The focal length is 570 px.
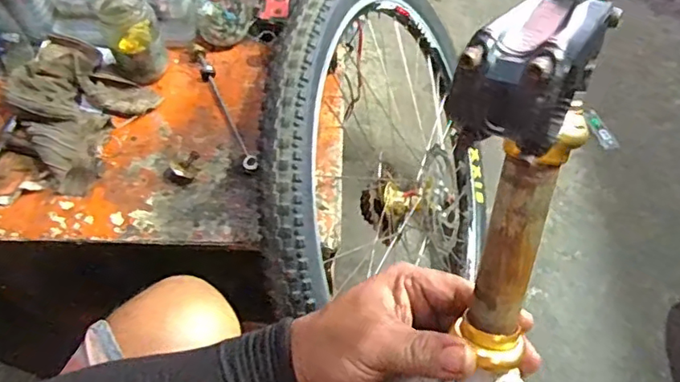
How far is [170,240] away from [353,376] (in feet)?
0.994

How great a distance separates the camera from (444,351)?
324mm

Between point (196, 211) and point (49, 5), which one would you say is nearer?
point (196, 211)

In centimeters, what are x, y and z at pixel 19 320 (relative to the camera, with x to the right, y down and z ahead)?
(-42.8, 17.3, 75.8)

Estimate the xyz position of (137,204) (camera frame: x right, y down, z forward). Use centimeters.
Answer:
(-21.6, 1.4, 60.3)

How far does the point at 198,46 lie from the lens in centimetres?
69.4

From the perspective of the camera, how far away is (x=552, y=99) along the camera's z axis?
21.3 centimetres

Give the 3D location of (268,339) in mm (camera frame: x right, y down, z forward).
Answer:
(-49, 102, 389)

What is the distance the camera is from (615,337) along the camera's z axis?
3.312 ft

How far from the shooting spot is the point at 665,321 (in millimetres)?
1019

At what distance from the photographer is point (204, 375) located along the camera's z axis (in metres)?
0.386

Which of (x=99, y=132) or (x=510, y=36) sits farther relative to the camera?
(x=99, y=132)

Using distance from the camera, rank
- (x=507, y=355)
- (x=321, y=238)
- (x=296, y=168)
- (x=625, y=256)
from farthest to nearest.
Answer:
(x=625, y=256), (x=321, y=238), (x=296, y=168), (x=507, y=355)

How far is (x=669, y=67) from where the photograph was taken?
131.2 cm

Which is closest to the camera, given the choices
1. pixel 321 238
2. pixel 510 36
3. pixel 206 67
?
pixel 510 36

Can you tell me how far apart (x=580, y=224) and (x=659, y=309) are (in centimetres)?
20.5

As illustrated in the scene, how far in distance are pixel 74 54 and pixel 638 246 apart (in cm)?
98.8

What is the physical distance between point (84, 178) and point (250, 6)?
0.289 metres

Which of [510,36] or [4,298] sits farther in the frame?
[4,298]

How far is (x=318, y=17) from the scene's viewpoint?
577 millimetres

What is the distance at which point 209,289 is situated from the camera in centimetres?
51.7

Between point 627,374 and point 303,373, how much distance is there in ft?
2.730

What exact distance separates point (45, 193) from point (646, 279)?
0.987 meters
